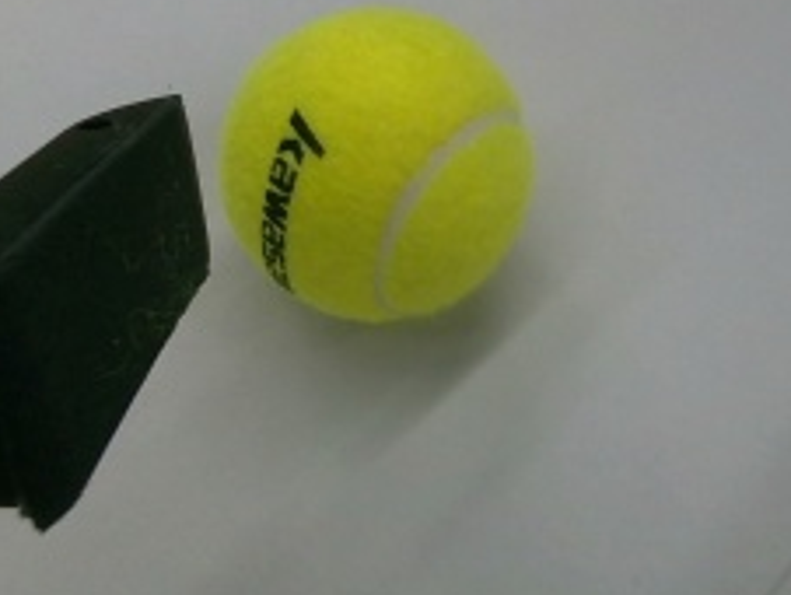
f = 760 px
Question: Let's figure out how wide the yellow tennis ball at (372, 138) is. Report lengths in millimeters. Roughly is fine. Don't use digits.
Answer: sixty millimetres

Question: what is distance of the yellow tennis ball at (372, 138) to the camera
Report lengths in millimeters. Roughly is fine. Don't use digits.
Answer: one hundred thirty-four millimetres

